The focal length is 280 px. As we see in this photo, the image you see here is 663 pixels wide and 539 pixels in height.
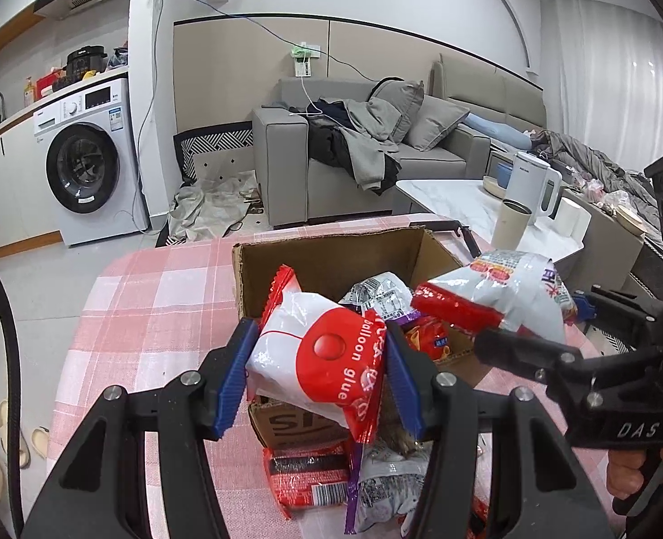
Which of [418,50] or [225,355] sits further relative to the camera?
[418,50]

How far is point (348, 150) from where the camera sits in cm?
134.0

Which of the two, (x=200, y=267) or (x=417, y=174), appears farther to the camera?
(x=417, y=174)

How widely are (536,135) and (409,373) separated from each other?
3.02 meters

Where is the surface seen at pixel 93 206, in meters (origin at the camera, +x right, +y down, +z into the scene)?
(-1.566, -0.387, 1.282)

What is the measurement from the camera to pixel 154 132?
1271mm

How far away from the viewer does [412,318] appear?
1.015 ft

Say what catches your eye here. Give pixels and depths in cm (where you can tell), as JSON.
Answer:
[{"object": "cardboard box", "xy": [326, 257], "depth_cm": 32.8}, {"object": "red bar wrapper", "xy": [303, 479], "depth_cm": 19.0}, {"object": "counter", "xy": [62, 93]}, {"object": "silver pouch", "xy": [385, 493]}, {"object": "red-and-white packet", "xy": [322, 366], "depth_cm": 10.1}, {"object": "silver-and-purple pack", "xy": [380, 295], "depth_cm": 32.4}]

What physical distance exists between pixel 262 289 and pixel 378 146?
56.99 inches

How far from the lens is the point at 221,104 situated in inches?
65.27

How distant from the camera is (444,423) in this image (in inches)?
2.49

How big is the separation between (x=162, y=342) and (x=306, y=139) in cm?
129.4

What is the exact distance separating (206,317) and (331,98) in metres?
1.93

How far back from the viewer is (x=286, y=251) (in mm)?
313

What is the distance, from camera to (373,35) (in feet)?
5.26

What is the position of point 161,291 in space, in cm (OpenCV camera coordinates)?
(-28.9, 4.2, 40.7)

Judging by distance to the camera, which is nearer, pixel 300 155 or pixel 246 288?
pixel 246 288

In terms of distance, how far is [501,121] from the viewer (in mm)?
2253
